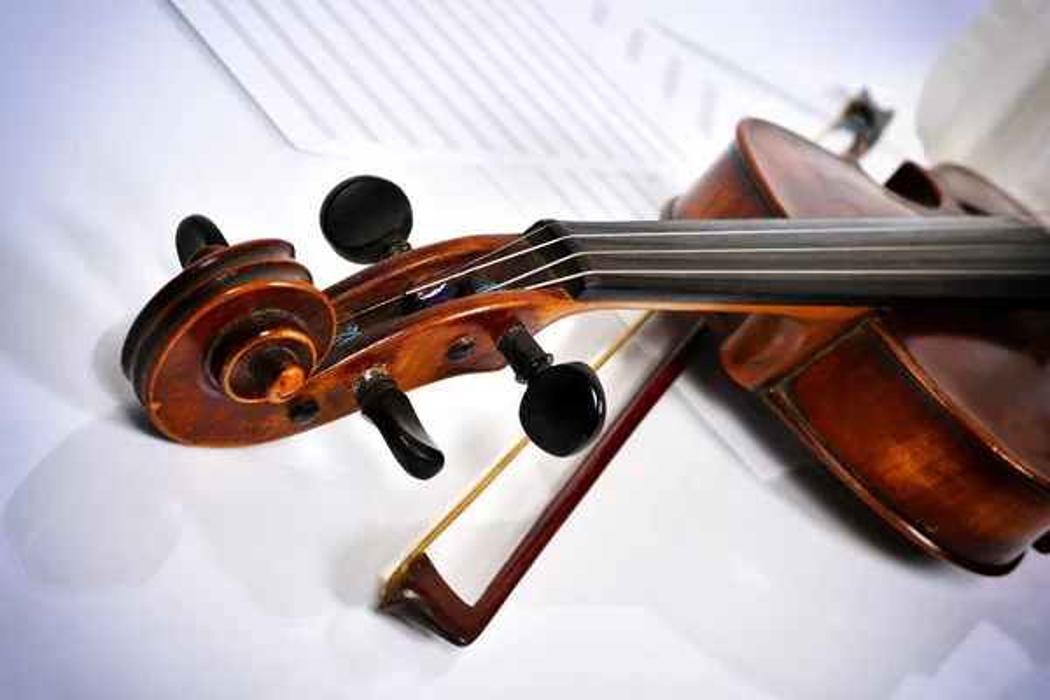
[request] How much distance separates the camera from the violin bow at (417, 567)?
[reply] 64 cm.
